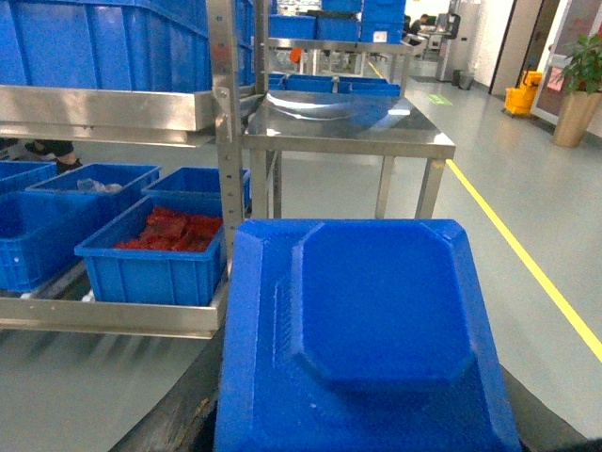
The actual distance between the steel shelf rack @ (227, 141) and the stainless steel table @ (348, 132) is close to 33.7 cm.
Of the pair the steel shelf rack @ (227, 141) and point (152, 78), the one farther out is the steel shelf rack @ (227, 141).
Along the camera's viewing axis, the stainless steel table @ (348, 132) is 104.4 cm out.
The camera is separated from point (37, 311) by 102.2 cm.
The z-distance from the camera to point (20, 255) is 102.3 cm.
